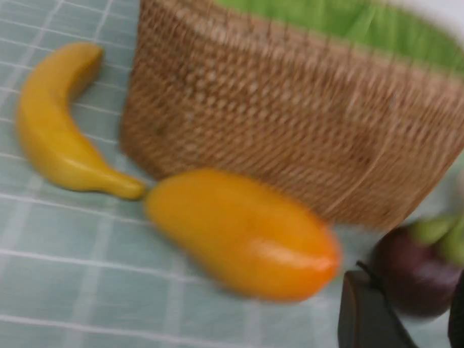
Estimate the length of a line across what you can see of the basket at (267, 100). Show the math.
Real size ≈ 23.0 cm
Opposite edges: (130, 76), (457, 156)
Size in pixels = √((457 - 130)² + (156 - 76)²) = 337 px
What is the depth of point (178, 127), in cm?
28.5
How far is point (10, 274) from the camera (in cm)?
24.1
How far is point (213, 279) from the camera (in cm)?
28.6
